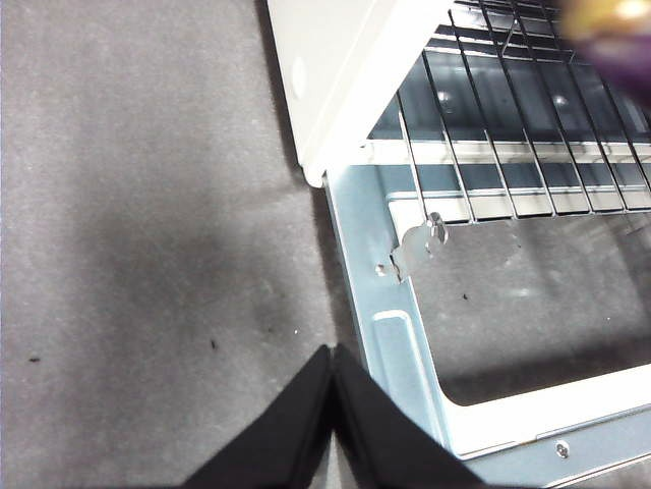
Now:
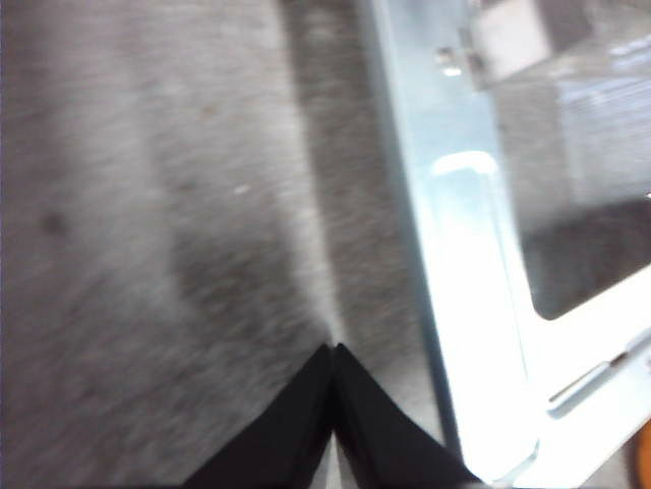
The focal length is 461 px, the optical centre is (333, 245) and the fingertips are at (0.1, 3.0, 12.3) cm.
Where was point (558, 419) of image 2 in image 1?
[470, 464]
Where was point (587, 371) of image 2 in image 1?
[497, 444]
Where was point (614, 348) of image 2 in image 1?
[522, 435]
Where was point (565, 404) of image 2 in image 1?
[475, 458]
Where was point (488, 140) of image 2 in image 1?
[406, 304]
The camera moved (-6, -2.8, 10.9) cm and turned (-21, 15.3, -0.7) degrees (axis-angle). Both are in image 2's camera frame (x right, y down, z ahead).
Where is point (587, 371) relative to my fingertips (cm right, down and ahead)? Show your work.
In image 1: (497, 444)
Lens distortion: small
Corrected for the turn = (497, 444) rotated by (21, -15.3, 0.7) degrees = (358, 259)
Shift in x = 358 − 587 = -229 px
Pixels from centre = 358 − 333 = 25 px
Depth = (focal length × move right − pixels from centre × move ahead) ÷ shift = (461 × (-6) − 25 × 10.9) ÷ (-229) = (-2766 − 272.5) ÷ (-229) = -3038.5 ÷ (-229) = 13.3 cm
Right of the camera = (x − centre x) × depth ÷ focal length = (587 − 333) × 13.3 ÷ 461 = 7.3 cm
Down from the camera = (y − centre y) × depth ÷ focal length = (371 − 245) × 13.3 ÷ 461 = 3.6 cm
From the fingertips = (right, down, depth) − fingertips = (7.3, 3.6, 13.3) − (0.1, 3.0, 12.3) = (7.2, 0.6, 1.0) cm
Between the fingers? no
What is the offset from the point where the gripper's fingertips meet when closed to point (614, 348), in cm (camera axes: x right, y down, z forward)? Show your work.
In image 1: (522, 435)
Lens distortion: small
Corrected for the turn = (522, 435) rotated by (21, -15.3, 0.7) degrees = (379, 251)
Shift in x = 379 − 614 = -235 px
Pixels from centre = 379 − 333 = 46 px
Depth = (focal length × move right − pixels from centre × move ahead) ÷ shift = (461 × (-6) − 46 × 10.9) ÷ (-235) = (-2766 − 501.4) ÷ (-235) = -3267.4 ÷ (-235) = 13.9 cm
Right of the camera = (x − centre x) × depth ÷ focal length = (614 − 333) × 13.9 ÷ 461 = 8.5 cm
Down from the camera = (y − centre y) × depth ÷ focal length = (348 − 245) × 13.9 ÷ 461 = 3.1 cm
From the fingertips = (right, down, depth) − fingertips = (8.5, 3.1, 13.9) − (0.1, 3.0, 12.3) = (8.4, 0.1, 1.6) cm
Between the fingers? no
